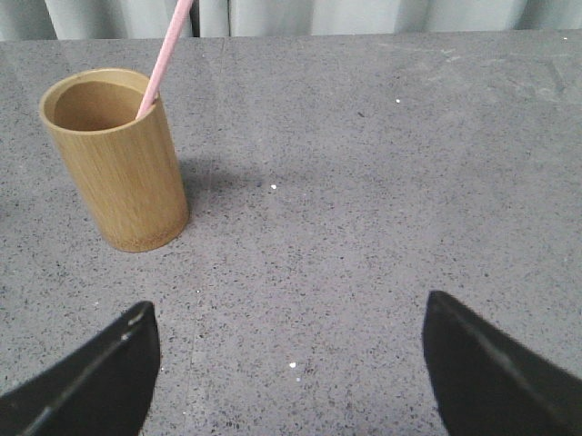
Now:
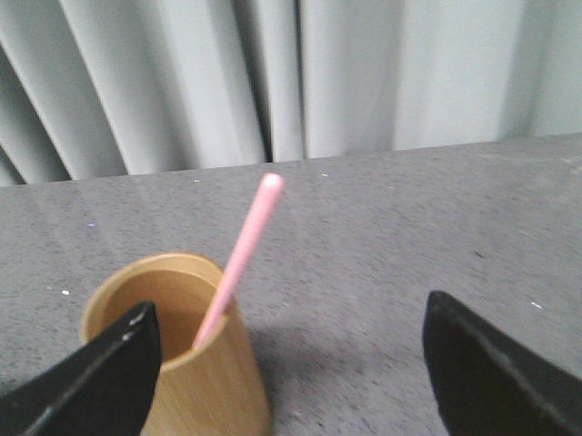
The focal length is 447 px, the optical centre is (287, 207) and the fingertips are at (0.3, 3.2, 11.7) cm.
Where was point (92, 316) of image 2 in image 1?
[46, 107]
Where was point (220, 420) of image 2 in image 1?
[149, 188]
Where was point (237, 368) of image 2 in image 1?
[163, 152]
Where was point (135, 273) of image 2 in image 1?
[79, 82]
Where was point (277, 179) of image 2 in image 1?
out of view
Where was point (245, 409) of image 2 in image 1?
[169, 189]
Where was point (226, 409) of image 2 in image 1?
[154, 181]
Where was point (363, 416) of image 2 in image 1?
[257, 211]
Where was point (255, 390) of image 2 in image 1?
[178, 181]
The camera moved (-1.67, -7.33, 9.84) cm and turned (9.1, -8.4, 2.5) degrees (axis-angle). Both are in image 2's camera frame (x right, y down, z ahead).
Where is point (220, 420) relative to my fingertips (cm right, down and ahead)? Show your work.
Same point in image 1: (149, 188)
Lens distortion: small
Corrected for the turn = (149, 188) rotated by (-9.1, 8.4, -2.5) degrees = (218, 263)
Parallax in y = 263 - 420 = -157 px
Pixels from centre = 263 - 207 = 56 px
Depth = (focal length * move down - pixels from centre * move ahead) / parallax = (447 * (-7.33) - 56 * 9.84) / (-157) = (-3276.51 - 551.04) / (-157) = -3827.55 / (-157) = 24.4 cm
Right of the camera = (x - centre x) * depth / focal length = (220 - 287) * 24.4 / 447 = -3.7 cm
Down from the camera = (y - centre y) * depth / focal length = (420 - 207) * 24.4 / 447 = 11.6 cm
Offset = (right, down, depth) - fingertips = (-3.7, 11.6, 24.4) - (0.3, 3.2, 11.7) = (-4.0, 8.4, 12.7) cm
Between the fingers? no
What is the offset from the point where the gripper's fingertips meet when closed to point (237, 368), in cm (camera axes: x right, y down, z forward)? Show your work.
Same point in image 1: (163, 152)
Lens distortion: small
Corrected for the turn = (163, 152) rotated by (-9.1, 8.4, -2.5) degrees = (231, 228)
Parallax in y = 228 - 368 = -140 px
Pixels from centre = 228 - 207 = 21 px
Depth = (focal length * move down - pixels from centre * move ahead) / parallax = (447 * (-7.33) - 21 * 9.84) / (-140) = (-3276.51 - 206.64) / (-140) = -3483.15 / (-140) = 24.9 cm
Right of the camera = (x - centre x) * depth / focal length = (237 - 287) * 24.9 / 447 = -2.8 cm
Down from the camera = (y - centre y) * depth / focal length = (368 - 207) * 24.9 / 447 = 9.0 cm
Offset = (right, down, depth) - fingertips = (-2.8, 9.0, 24.9) - (0.3, 3.2, 11.7) = (-3.1, 5.8, 13.2) cm
Between the fingers? no
